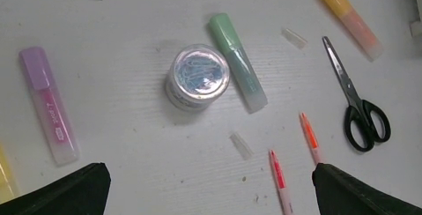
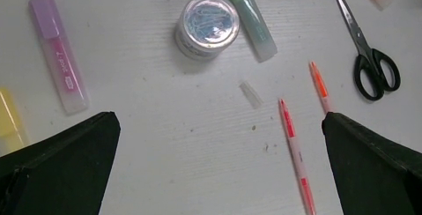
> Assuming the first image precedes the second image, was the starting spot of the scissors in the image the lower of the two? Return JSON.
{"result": "yes"}
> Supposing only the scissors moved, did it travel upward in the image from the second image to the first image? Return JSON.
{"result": "no"}
